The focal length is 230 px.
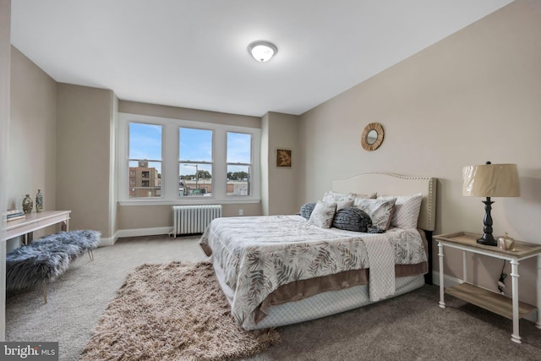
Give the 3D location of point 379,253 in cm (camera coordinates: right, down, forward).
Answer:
(99, 66, 207)

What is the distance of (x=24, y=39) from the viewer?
2535mm

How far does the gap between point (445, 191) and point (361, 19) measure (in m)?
1.97

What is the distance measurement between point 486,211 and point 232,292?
2.25 meters

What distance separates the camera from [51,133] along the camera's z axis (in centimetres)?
350

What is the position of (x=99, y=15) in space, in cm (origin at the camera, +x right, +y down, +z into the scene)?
(-162, -156, 217)

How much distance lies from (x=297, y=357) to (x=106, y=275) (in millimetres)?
2459

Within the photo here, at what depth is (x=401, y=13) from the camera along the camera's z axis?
6.91 ft

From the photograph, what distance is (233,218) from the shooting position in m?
3.10

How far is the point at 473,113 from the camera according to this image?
88.9 inches

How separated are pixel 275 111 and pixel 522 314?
4.51 m

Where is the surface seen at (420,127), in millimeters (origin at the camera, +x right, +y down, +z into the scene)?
(1784, -633, 2727)

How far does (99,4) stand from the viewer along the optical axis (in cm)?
204

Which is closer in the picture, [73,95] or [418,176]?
[418,176]

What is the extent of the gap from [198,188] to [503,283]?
4756 mm

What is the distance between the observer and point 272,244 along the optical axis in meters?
1.79

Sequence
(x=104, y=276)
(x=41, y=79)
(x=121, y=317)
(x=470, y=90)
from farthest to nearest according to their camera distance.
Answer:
1. (x=41, y=79)
2. (x=104, y=276)
3. (x=470, y=90)
4. (x=121, y=317)

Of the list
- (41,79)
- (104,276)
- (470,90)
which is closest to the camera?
(470,90)

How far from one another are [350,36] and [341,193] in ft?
7.23

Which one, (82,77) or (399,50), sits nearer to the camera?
(399,50)

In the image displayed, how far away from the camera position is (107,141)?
3.91 metres

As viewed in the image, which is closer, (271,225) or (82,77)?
(271,225)

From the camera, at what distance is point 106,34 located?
2.43 metres
